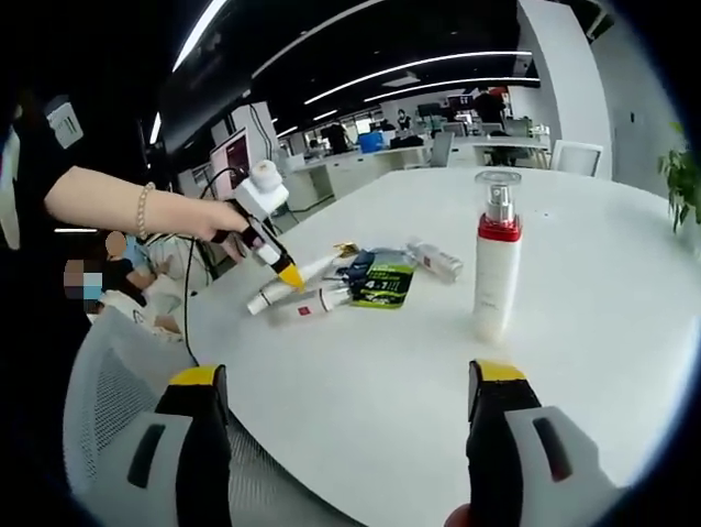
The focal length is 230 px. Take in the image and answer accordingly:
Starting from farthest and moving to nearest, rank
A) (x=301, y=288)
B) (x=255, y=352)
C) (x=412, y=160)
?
(x=412, y=160), (x=301, y=288), (x=255, y=352)

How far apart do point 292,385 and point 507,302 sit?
0.239 meters

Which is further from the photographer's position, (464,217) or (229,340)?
(464,217)

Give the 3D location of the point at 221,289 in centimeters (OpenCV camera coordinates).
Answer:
(-30.8, 6.3, 49.2)

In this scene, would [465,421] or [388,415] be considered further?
[388,415]

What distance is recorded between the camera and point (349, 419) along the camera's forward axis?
181mm

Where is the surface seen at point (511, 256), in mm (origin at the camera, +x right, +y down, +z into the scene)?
(129, -5, 154)

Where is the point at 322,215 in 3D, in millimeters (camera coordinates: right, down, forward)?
(-95, -164, 771)

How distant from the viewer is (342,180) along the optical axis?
2.998 metres

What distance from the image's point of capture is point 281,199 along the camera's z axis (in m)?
0.326

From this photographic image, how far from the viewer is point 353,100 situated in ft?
15.023

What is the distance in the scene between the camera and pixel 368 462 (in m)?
0.139

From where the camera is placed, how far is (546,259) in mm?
278

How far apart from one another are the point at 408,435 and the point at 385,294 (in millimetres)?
201

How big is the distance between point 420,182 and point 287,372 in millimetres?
835

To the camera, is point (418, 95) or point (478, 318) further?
point (418, 95)

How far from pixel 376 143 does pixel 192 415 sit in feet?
10.097

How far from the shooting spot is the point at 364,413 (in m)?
0.185

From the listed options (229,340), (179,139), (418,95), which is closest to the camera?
(229,340)

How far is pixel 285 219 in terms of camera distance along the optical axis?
3.766 m

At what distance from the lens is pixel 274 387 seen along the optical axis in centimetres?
23.2

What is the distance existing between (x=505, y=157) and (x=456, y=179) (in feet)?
8.801

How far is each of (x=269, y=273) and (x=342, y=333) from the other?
27.6 centimetres
